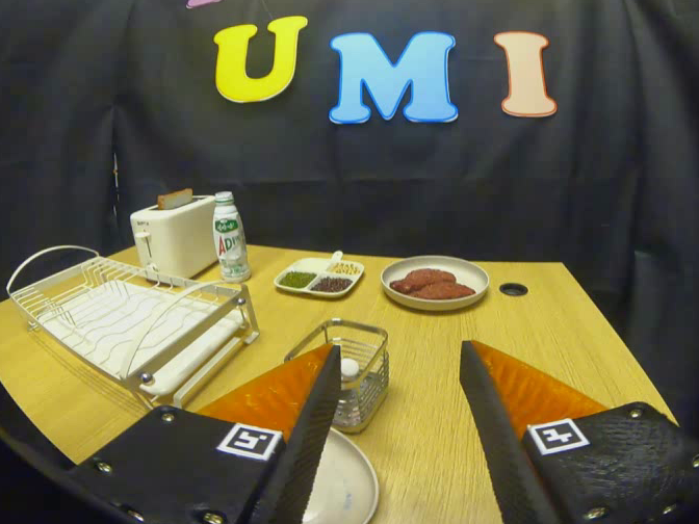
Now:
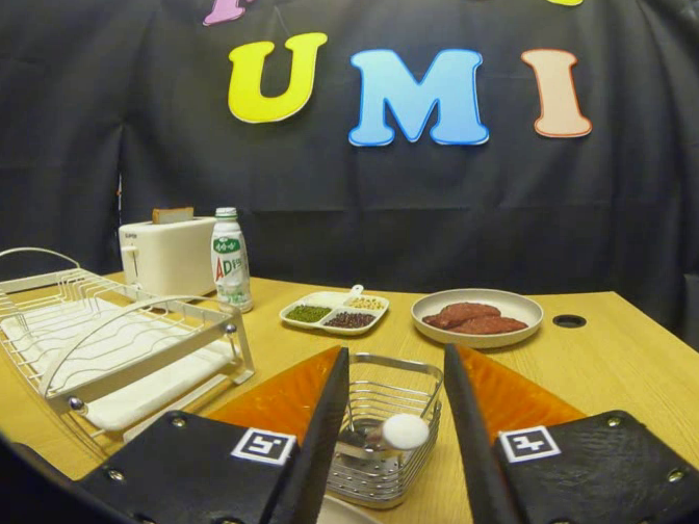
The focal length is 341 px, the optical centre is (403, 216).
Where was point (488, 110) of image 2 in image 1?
[458, 90]
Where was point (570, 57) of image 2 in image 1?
[542, 40]
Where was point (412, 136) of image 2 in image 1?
[387, 114]
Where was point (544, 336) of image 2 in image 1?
[488, 302]
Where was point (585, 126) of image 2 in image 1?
[550, 106]
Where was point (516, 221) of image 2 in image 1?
[479, 193]
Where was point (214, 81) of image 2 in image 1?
[201, 63]
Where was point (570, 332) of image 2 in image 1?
[512, 299]
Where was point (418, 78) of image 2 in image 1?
[393, 60]
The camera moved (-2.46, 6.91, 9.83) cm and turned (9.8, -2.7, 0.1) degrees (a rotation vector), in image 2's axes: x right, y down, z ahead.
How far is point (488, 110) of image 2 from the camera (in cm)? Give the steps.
Match in image 1: (458, 90)
Lens distortion: too large to triangulate
Depth ≈ 80.4 cm
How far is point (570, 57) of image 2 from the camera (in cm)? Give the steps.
Match in image 1: (542, 40)
Lens distortion: too large to triangulate
Depth ≈ 77.3 cm
